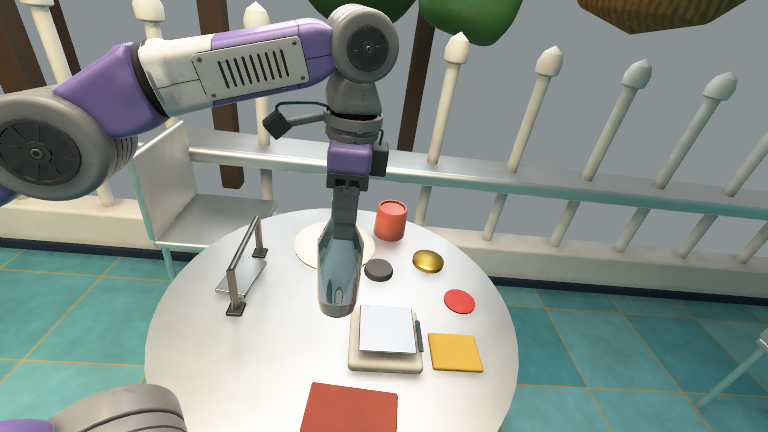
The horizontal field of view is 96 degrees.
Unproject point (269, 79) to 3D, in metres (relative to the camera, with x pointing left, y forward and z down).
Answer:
(0.109, 0.331, -0.130)

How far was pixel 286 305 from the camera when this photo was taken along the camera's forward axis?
0.897 meters

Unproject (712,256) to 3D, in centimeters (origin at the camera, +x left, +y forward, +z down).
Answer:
(-217.6, 229.7, 26.8)

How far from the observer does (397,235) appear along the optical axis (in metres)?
1.178

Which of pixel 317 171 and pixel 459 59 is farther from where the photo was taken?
pixel 317 171

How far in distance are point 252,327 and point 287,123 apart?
2.013 ft

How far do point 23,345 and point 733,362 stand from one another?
3519mm

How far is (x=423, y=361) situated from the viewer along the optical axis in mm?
811

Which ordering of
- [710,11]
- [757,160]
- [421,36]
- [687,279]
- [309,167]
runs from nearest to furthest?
[710,11]
[309,167]
[757,160]
[687,279]
[421,36]

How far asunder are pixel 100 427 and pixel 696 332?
2.842 meters

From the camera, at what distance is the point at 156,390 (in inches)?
7.33

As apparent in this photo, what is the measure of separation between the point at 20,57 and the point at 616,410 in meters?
3.398

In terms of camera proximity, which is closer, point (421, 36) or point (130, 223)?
point (130, 223)

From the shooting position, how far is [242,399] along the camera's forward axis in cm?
68.7

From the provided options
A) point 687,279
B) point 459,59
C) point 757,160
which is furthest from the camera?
point 687,279

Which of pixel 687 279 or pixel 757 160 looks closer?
pixel 757 160

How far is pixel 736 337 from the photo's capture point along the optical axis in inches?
82.25

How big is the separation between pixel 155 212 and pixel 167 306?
71.5 cm

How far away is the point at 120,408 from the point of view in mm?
167

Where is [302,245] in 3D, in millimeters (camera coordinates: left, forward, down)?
(255, 1084, 92)

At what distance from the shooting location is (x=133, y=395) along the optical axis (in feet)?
0.575

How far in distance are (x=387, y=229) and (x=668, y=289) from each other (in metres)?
2.224

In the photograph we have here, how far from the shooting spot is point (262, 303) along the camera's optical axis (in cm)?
89.2
